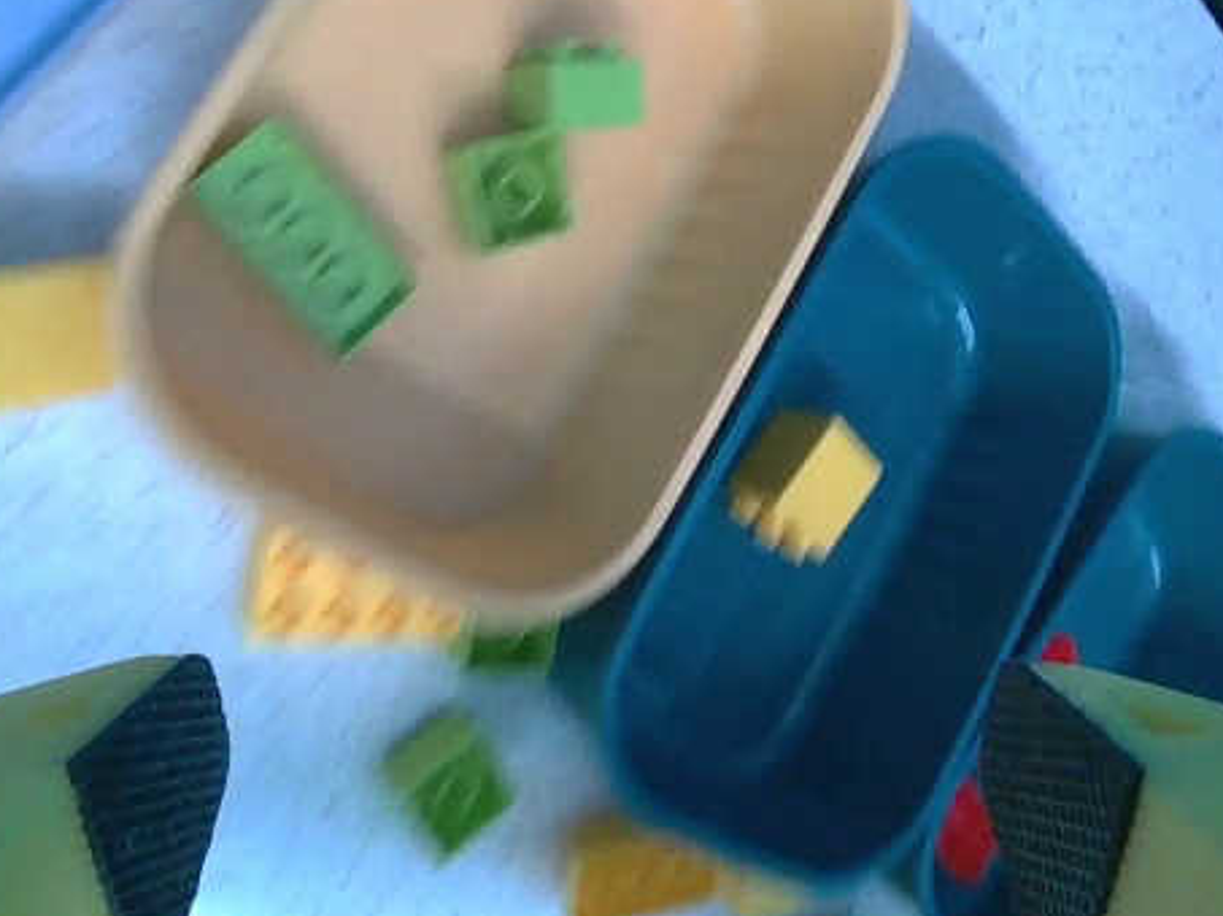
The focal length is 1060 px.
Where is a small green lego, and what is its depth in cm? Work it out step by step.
Pixel: (568, 85)
Edge pixels: (505, 90), (640, 81)
Size in pixels = √((640 - 505)² + (90 - 81)²) = 135 px
Actual size ≈ 4.1 cm
Depth = focal length × actual size / size in pixels = 1060 × 4.1 / 135 = 32.2 cm
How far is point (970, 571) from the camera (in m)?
0.41
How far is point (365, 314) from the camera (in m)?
0.30
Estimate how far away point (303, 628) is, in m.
0.30
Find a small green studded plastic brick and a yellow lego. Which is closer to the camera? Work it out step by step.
Small green studded plastic brick: pixel (268, 195), depth ≈ 28.6 cm
Yellow lego: pixel (808, 476), depth ≈ 36.7 cm
Depths: 28.6 < 36.7
Closer: small green studded plastic brick
